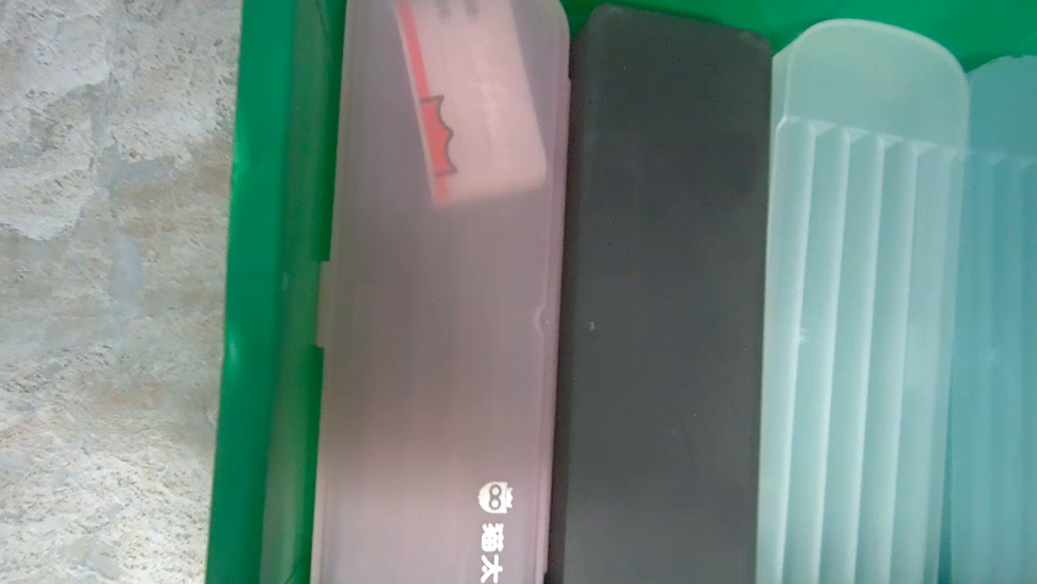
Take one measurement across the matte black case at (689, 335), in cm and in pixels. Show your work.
Physical size ≈ 6.8 cm
Edge pixels: (560, 331), (761, 338)
Size in pixels = √((761 − 560)² + (338 − 331)²) = 201 px
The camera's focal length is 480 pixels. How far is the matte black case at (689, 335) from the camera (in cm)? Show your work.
Distance = focal length × physical size ÷ size in pixels = 480 × 6.8 ÷ 201 = 16.2 cm
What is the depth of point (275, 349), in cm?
10.6
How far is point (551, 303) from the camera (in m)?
0.155
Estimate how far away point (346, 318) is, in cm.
14.6
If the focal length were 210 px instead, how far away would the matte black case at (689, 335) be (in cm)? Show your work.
Distance = focal length × physical size ÷ size in pixels = 210 × 6.8 ÷ 201 = 7.1 cm
